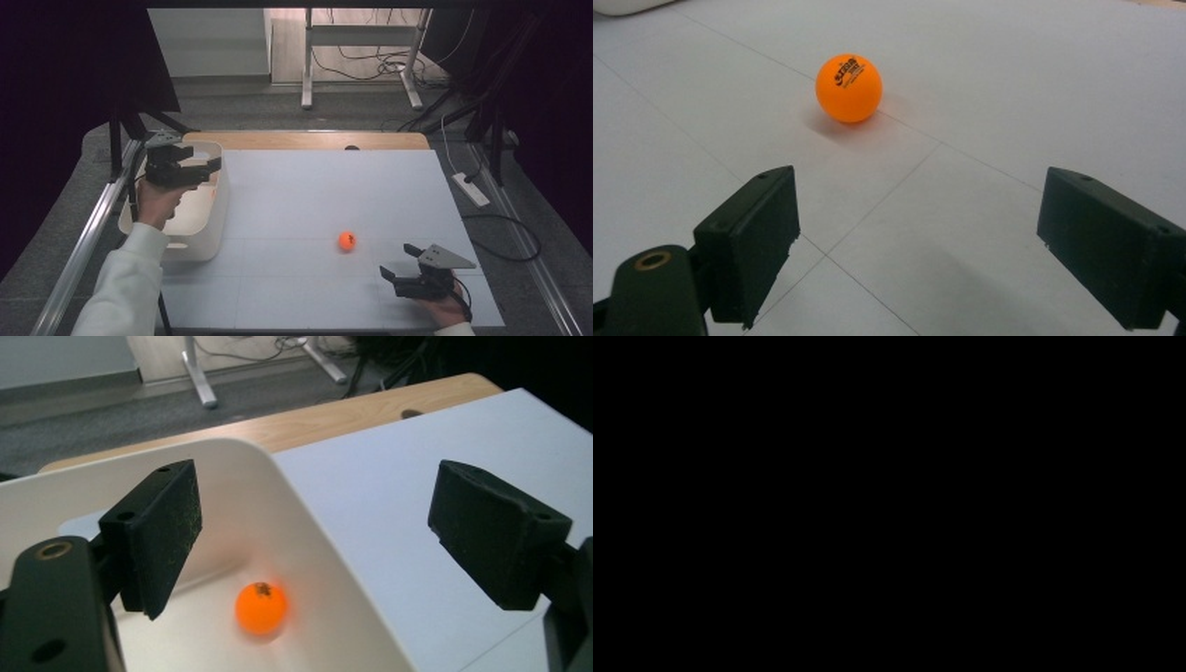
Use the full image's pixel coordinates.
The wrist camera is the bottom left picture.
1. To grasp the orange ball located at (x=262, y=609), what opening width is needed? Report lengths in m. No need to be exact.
approx. 0.04 metres
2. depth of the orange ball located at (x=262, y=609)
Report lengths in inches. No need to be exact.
approx. 9 inches
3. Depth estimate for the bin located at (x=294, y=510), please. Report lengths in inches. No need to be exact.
approx. 7 inches
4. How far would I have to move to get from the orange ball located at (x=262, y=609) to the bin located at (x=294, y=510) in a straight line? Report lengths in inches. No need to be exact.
approx. 4 inches
